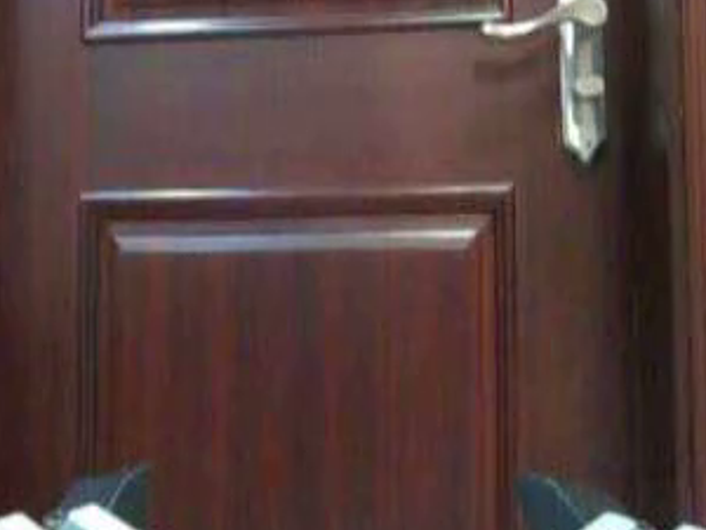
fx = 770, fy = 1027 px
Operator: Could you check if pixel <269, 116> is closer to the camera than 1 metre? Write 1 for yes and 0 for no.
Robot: 1
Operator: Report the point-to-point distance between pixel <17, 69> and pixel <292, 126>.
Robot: 0.305 metres
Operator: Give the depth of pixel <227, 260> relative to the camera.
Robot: 0.788 metres
